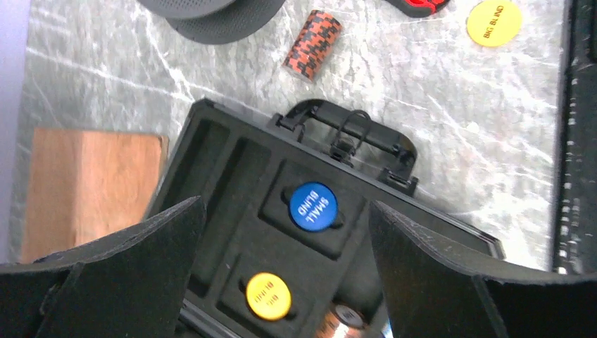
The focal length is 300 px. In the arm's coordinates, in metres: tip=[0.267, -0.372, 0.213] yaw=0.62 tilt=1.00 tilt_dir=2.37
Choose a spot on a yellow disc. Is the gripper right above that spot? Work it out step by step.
Yellow disc: pixel (494, 21)
Spot straight below the gripper: (334, 202)
Gap right in the image ~ 0.158 m
Gap up in the image ~ 0.183 m
Image right, in the arm's axes = (cos(yaw), sin(yaw)) = (cos(0.62), sin(0.62)) = (0.814, 0.581)
Image up, in the arm's axes = (-sin(yaw), cos(yaw)) = (-0.581, 0.814)
Move = gap right * image right + gap up * image up = 0.158 * (0.814, 0.581) + 0.183 * (-0.581, 0.814) = (0.022, 0.241) m
Goal = tip + move = (0.267, -0.372) + (0.022, 0.241) = (0.289, -0.131) m
Length of the move = sqrt(0.022**2 + 0.241**2) = 0.242 m
Lined up (within 0.02 m)? 0.242 >= 0.02, so no
